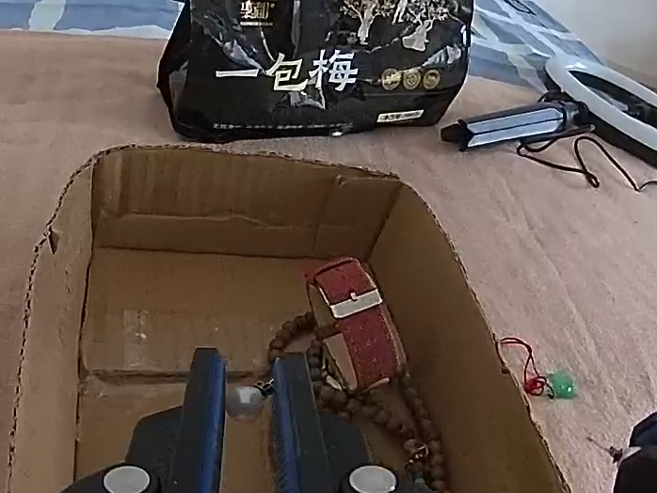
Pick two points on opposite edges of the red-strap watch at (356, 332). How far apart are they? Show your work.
True size ≈ 5.2 cm
Endpoints: (327, 262), (378, 383)
Apparent size = √((378 − 327)² + (383 − 262)²) = 131 px
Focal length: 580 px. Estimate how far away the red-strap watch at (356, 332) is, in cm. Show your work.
Distance = focal length × true size / apparent size = 580 × 5.2 / 131 = 23.0 cm
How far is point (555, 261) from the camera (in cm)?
36.5
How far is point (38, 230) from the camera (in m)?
0.30
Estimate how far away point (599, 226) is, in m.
0.41
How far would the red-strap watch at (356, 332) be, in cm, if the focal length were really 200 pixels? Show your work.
Distance = focal length × true size / apparent size = 200 × 5.2 / 131 = 7.9 cm
